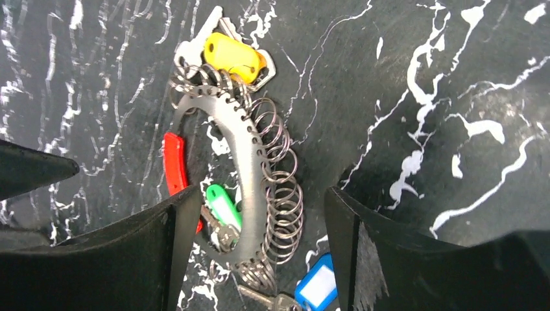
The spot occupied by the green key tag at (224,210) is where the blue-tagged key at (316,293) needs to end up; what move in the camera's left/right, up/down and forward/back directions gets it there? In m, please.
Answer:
0.064 left, 0.049 up and 0.027 forward
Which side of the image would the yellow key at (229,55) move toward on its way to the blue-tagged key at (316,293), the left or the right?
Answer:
right
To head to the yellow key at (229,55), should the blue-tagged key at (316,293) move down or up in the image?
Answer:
up
